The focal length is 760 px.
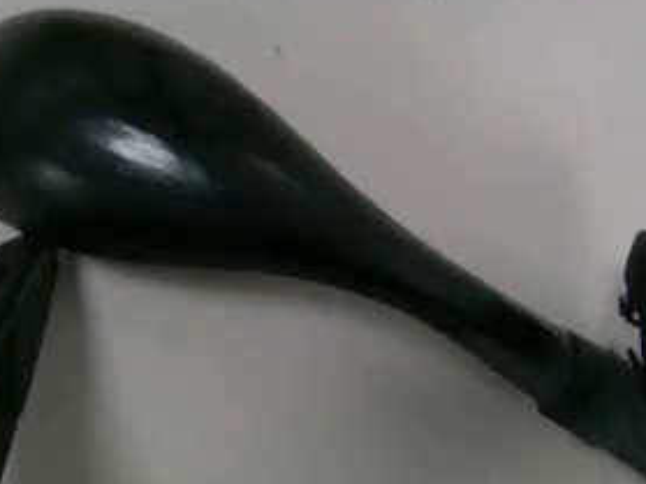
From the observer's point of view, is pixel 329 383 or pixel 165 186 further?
pixel 329 383

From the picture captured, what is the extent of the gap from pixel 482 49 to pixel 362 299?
0.188ft

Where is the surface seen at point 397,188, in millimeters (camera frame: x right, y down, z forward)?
(14, -10, 144)

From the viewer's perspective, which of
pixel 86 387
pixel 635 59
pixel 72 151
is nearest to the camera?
pixel 72 151

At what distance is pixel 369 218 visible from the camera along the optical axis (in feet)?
0.375

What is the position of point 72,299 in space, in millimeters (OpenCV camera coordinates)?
(-44, 10, 129)

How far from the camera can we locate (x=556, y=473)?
0.141 meters

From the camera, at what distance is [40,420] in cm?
12.4

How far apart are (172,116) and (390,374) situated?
6.2 centimetres

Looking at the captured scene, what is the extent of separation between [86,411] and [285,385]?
0.035 metres

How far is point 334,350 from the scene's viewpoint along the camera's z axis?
0.447 ft

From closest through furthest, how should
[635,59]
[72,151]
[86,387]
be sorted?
[72,151], [86,387], [635,59]

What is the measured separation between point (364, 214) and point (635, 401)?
2.58 inches

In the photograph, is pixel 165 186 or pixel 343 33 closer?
pixel 165 186

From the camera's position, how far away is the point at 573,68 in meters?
0.157

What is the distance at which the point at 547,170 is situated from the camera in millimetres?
151

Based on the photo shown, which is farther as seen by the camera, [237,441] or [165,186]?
[237,441]

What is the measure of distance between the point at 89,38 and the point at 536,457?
4.23 inches

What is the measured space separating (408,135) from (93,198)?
65 mm

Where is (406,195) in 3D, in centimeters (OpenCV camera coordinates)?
(1.6, -0.9, 14.4)

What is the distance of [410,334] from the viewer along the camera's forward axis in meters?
0.140

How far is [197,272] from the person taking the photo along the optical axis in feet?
0.439

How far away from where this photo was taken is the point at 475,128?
0.150 meters
